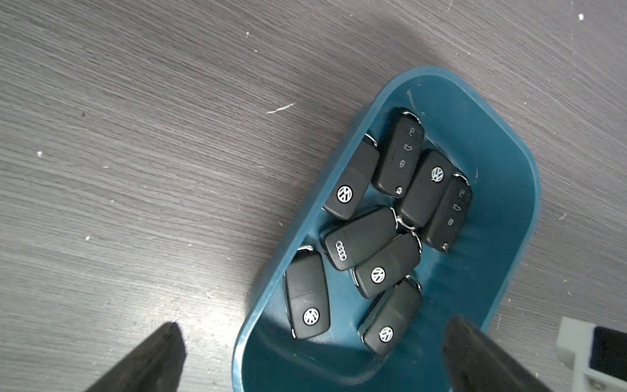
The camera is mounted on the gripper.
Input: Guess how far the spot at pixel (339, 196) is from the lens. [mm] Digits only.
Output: 217
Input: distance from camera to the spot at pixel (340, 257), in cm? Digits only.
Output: 22.2
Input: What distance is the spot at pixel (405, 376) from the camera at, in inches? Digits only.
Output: 9.8
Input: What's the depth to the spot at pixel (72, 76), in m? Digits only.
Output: 0.176
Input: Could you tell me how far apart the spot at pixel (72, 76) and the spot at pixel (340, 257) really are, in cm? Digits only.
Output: 21.8
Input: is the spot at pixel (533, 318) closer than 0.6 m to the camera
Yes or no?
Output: yes
